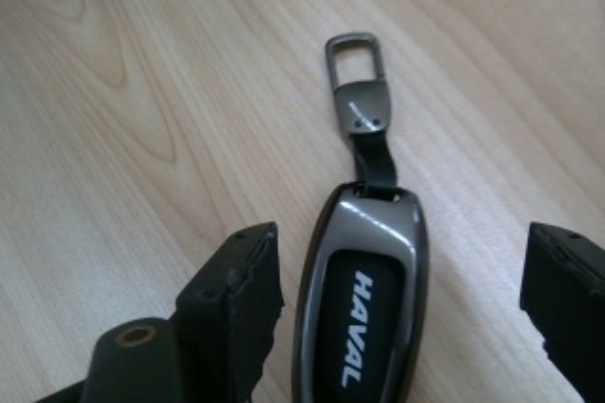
If the items were listed from top to bottom as they appear in the image, would the car key fob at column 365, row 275 come before the metal clip?
[A] no
[B] yes
A
If each object's y is its pixel distance from the top edge of the image, which is farther from zero, the metal clip or the car key fob?
[A] the metal clip
[B] the car key fob
B
